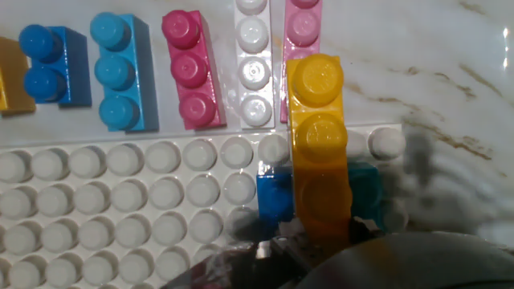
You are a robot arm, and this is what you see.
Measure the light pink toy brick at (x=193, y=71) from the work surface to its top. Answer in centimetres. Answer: 5.6
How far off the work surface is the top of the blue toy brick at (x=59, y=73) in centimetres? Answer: 5.6
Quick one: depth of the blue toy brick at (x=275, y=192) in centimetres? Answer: 27.8
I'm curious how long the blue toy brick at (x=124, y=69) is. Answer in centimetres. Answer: 8.9
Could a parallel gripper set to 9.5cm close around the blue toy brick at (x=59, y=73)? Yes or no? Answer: yes
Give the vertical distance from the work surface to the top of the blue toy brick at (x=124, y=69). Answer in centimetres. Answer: 5.8
